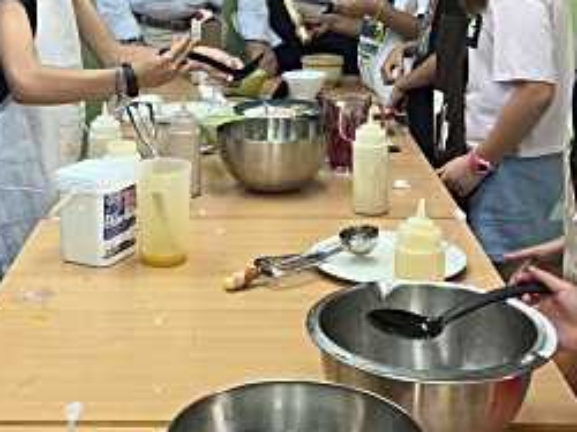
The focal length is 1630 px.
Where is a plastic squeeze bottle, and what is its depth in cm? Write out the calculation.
Pixel: (370, 169)
Edges: (370, 118), (370, 213)
Apparent size = 213 - 118 = 95 px
Actual size ≈ 16.8 cm
Depth = focal length * actual size / apparent size = 1630 * 16.8 / 95 = 288.3 cm
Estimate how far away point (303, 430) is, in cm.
188.8
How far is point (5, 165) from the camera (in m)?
3.33
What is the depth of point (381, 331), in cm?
211.6
